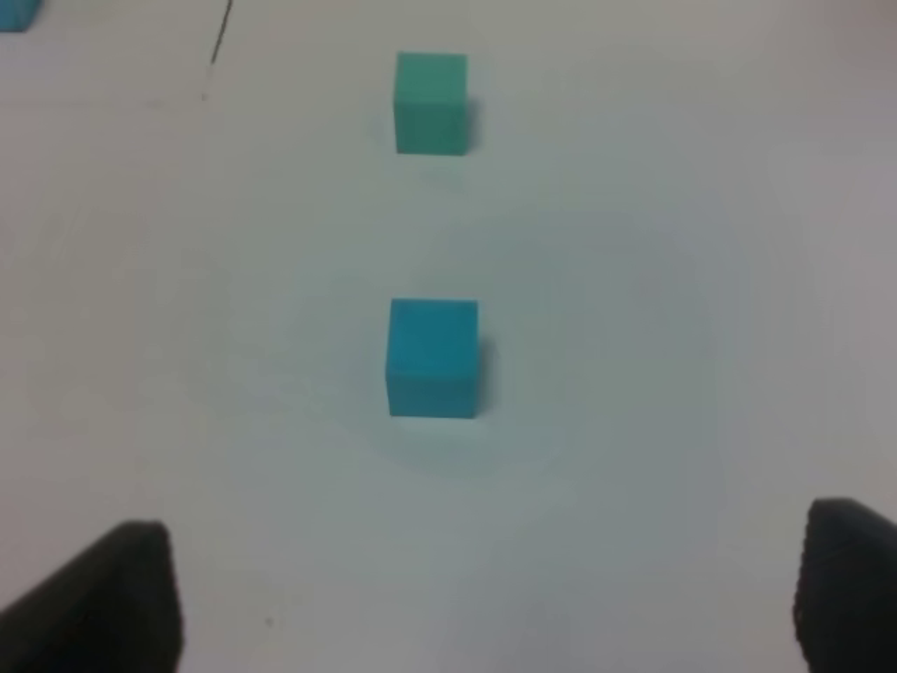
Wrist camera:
- Which side of the fingers is the blue cube at 432,356 on, and how far over?
- left 0.3 centimeters
- What's the left-right and up-down distance between where the gripper is pointing and the teal-green cube at 429,100?
- left 0.3 centimeters and up 1.2 centimeters
- depth from camera for the blue cube at 432,356
- approx. 37.4 centimeters
- In this picture, how far from the camera is the teal-green cube at 429,100?
- approx. 47.4 centimeters
